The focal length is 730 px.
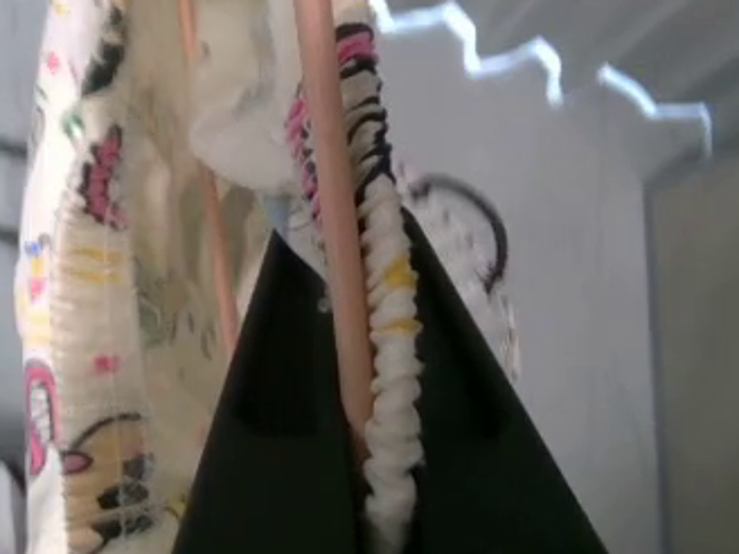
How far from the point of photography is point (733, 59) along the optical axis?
1.542 metres

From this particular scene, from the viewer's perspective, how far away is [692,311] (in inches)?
56.02

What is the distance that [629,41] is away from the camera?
1477mm

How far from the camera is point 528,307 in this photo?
1.407 meters

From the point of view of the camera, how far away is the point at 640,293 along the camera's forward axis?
149.3 centimetres

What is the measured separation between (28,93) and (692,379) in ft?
4.156

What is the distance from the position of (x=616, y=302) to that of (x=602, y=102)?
0.422 metres

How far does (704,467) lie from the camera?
1.341 meters

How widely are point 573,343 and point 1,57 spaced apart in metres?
1.142

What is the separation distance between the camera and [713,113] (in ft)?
5.116

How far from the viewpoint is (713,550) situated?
1.299 meters

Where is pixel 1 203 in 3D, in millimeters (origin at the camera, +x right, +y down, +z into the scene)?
(-583, -115, 1085)

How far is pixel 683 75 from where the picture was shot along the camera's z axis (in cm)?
160.2

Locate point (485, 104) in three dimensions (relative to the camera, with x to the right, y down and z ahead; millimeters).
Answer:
(227, -345, 1467)

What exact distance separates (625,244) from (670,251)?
8.2 centimetres

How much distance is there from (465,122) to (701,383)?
634mm

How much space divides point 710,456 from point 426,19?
0.946 meters

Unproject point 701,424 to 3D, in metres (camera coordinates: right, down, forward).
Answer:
(0.572, 0.254, 1.360)
